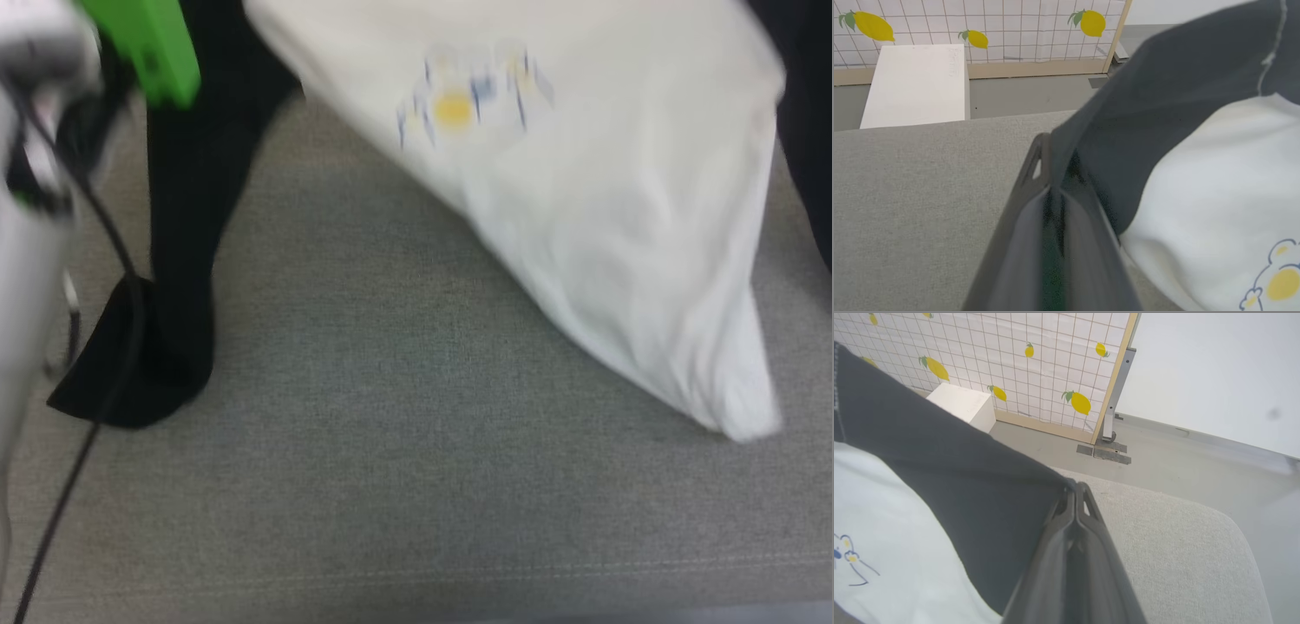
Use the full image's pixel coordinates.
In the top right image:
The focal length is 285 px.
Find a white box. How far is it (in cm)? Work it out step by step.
Position in the image: (917, 84)
Endpoints: (870, 87), (969, 84)
Apparent size = sqrt((969 - 870)^2 + (87 - 84)^2) = 99 px
Actual size: about 22.8 cm
Depth = focal length * actual size / apparent size = 285 * 22.8 / 99 = 65.6 cm
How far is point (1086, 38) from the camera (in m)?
0.851
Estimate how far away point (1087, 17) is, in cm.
79.6
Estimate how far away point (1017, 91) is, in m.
0.889
